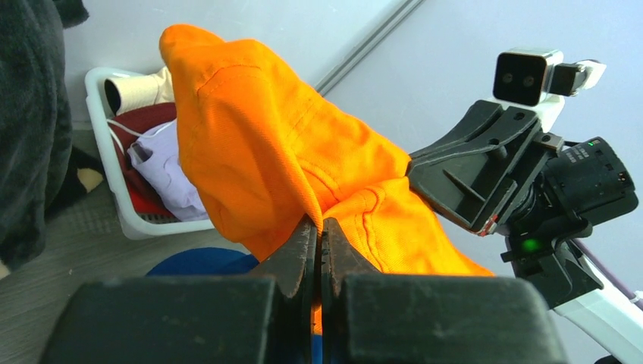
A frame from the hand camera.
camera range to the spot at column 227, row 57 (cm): 17.3
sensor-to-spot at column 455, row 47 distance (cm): 72.7
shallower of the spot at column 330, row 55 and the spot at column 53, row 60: spot at column 53, row 60
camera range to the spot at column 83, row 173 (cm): 45.0
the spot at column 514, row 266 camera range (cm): 33.1
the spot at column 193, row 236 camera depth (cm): 53.1
